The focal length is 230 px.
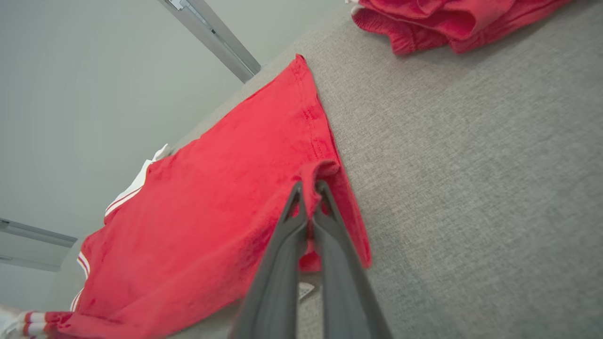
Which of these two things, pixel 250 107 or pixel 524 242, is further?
pixel 250 107

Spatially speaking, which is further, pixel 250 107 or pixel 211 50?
pixel 211 50

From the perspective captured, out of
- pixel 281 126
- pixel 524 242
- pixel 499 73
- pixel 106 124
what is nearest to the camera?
pixel 524 242

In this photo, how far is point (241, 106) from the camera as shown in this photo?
0.286 metres

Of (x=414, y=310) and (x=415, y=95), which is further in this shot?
(x=415, y=95)

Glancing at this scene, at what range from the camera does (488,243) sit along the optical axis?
0.106 metres

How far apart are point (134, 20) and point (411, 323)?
0.677 meters

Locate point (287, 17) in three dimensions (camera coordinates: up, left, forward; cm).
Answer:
(36.4, 3.0, 54.7)

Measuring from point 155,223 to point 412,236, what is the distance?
0.265 metres

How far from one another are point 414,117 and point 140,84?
66.9 cm

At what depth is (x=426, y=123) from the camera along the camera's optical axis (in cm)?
14.8

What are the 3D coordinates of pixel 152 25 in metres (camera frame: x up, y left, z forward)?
(0.320, 0.329, 0.501)

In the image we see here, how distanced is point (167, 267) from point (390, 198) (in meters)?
0.207

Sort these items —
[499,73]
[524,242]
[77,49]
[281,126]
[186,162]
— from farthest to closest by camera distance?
[77,49] > [186,162] > [281,126] > [499,73] > [524,242]

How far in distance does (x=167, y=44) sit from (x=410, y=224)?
646mm

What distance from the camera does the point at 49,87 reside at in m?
0.500

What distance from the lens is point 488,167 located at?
0.118 meters

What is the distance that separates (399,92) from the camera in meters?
0.170

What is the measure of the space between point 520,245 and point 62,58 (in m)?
0.766

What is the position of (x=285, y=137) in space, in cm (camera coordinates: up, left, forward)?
(2.8, 1.3, 20.8)

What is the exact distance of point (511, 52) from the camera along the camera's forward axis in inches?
5.44

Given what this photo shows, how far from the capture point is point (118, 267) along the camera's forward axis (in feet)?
0.850

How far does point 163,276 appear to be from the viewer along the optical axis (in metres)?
0.209
